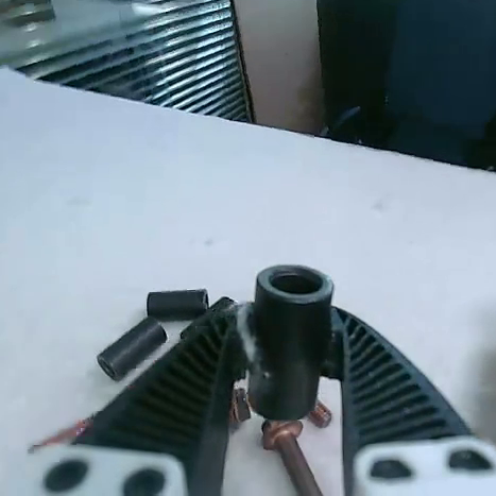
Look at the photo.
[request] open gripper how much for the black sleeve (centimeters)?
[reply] 1.9 centimetres or so.
